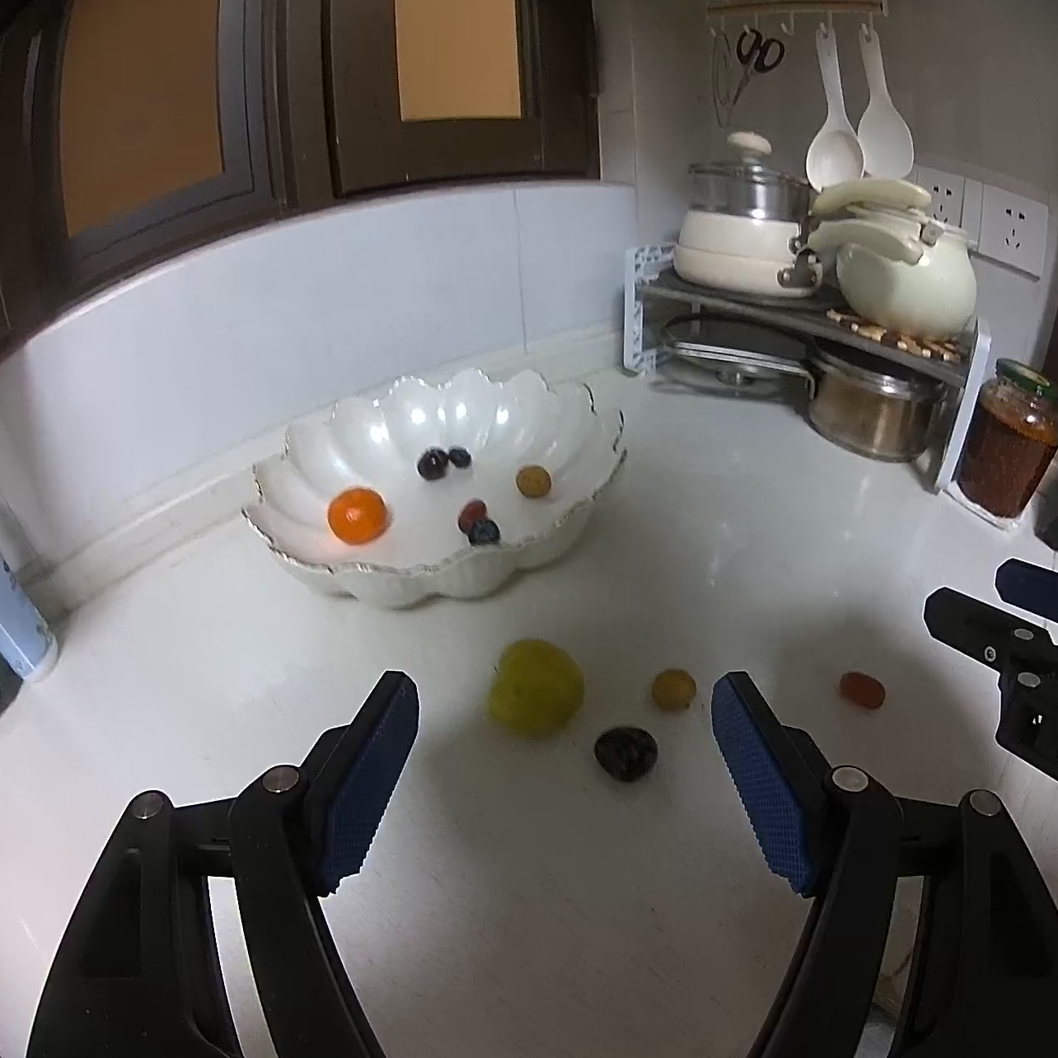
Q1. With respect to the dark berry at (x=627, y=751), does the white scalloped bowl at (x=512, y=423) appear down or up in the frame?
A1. up

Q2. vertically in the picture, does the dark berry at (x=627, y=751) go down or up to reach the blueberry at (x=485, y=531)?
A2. up

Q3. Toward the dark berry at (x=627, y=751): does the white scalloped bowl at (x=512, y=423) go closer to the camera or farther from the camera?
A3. closer

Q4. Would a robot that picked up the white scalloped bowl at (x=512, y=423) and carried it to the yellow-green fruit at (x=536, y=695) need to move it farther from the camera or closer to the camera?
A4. closer

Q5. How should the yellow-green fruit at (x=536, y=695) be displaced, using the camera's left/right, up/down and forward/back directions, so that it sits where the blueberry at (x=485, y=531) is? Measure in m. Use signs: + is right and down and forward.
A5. -0.040, -0.076, +0.120

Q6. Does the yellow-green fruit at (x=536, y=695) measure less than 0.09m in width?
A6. Yep.

